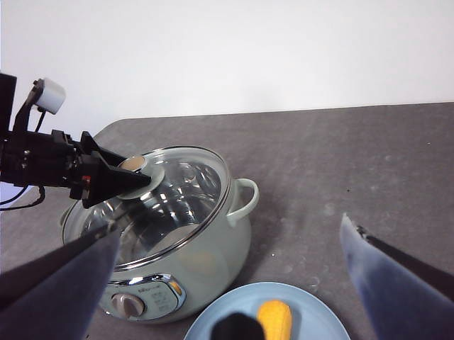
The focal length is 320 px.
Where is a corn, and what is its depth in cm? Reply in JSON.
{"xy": [276, 321], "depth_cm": 36.1}
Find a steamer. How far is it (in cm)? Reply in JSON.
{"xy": [206, 258], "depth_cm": 38.7}
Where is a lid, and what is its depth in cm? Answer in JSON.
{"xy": [181, 202], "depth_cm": 53.7}
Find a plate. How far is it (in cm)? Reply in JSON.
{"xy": [323, 312], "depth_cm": 37.9}
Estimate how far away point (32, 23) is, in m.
0.943
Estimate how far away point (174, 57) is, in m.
0.856
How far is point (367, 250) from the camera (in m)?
0.111
